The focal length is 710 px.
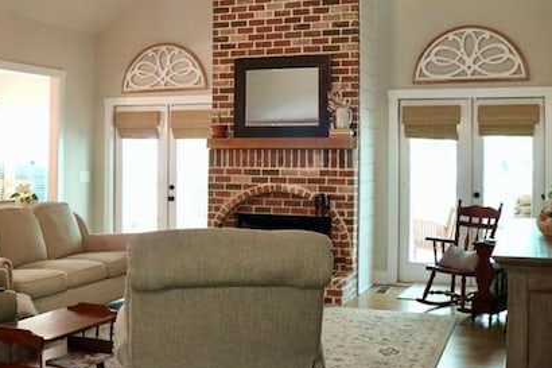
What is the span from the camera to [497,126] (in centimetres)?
691

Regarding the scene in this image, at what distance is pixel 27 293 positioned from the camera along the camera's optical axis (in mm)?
4748

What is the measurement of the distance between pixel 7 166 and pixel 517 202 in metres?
6.96

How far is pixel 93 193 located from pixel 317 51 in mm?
3448

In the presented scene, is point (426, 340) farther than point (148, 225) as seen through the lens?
No

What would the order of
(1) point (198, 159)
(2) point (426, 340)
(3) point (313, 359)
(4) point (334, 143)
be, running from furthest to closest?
(1) point (198, 159) > (4) point (334, 143) > (2) point (426, 340) > (3) point (313, 359)

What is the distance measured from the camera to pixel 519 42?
6.81 m

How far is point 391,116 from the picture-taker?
7280mm

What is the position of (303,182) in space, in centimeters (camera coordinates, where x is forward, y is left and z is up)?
(674, -26, 1)

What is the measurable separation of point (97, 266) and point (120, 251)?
573 millimetres

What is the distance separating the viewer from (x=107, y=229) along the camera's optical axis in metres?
8.41

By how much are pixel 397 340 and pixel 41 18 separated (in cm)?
504

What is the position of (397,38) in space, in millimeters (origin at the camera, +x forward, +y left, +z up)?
(7216, -1244, 1487)

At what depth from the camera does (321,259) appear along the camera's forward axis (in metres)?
2.70

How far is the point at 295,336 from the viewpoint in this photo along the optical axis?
2804 mm

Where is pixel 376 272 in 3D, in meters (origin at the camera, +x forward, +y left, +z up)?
(7.42, -1.04, -0.92)

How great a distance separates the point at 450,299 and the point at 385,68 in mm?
2401

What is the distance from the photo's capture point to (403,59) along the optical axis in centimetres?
720

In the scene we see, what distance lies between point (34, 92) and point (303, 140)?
505cm

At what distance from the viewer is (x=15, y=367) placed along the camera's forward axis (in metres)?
3.19

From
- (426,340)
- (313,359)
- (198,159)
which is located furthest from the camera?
(198,159)

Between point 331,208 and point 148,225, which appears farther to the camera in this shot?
point 148,225
